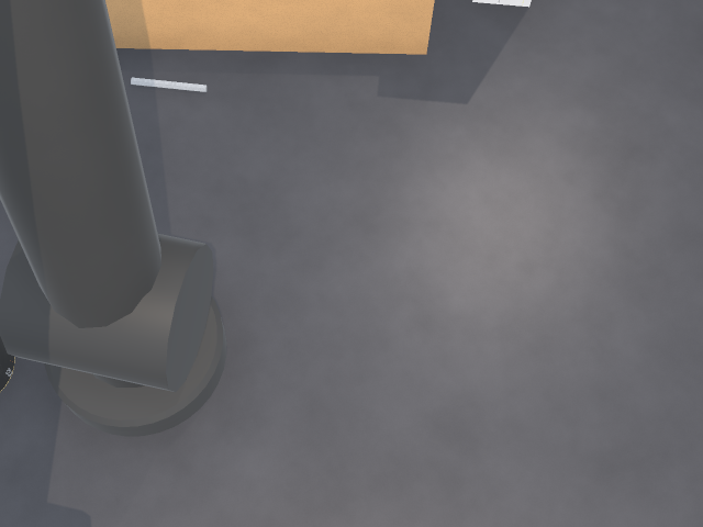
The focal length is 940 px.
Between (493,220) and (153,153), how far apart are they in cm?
29.8

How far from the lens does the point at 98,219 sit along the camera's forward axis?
50.2 cm

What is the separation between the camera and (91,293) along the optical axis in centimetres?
55.7

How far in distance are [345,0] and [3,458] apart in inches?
18.02

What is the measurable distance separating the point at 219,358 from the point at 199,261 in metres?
0.106

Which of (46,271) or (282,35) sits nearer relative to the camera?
(46,271)

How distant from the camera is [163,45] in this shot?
85.8 centimetres

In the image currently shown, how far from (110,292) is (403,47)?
41.1cm

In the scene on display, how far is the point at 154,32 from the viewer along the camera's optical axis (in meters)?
0.841

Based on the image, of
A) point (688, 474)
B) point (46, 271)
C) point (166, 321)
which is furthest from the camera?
point (688, 474)

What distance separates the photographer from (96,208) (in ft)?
1.622

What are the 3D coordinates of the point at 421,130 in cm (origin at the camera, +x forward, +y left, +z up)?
(83.2, -6.1, 11.8)

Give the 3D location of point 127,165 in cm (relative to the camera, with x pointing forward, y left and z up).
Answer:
(49.8, 11.8, 5.2)

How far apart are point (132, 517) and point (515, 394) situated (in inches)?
11.88

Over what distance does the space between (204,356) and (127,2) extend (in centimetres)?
32.0

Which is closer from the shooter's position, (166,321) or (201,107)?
(166,321)

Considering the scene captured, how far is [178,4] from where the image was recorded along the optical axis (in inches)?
31.80

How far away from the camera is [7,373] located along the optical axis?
71.7 cm

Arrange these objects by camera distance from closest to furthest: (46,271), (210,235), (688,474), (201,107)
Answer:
(46,271) < (688,474) < (210,235) < (201,107)

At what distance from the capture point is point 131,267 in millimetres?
557

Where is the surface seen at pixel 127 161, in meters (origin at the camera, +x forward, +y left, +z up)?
(0.497, 0.118, 0.053)

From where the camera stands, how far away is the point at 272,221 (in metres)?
0.791

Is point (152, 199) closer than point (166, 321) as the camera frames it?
No
